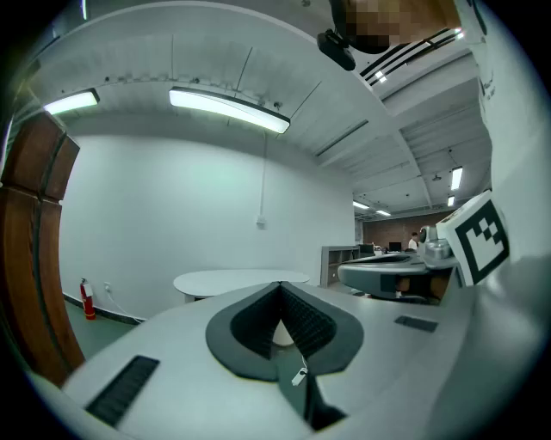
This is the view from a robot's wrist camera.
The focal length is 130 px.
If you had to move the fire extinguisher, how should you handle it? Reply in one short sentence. Keep it upright and grip it firmly without squeezing the discharge lever.
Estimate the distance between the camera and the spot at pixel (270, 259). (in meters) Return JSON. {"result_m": 1.51}
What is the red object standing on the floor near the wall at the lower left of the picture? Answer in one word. Extinguisher
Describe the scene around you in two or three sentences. You are in an indoor workspace with pale walls and long ceiling lights, and your dark gripper fingers are in the foreground. A white rounded table stands near the wall, with brown wooden panels on the left. On the right there is a black-and-white square marker, and the room opens to a farther area where a person can be seen.
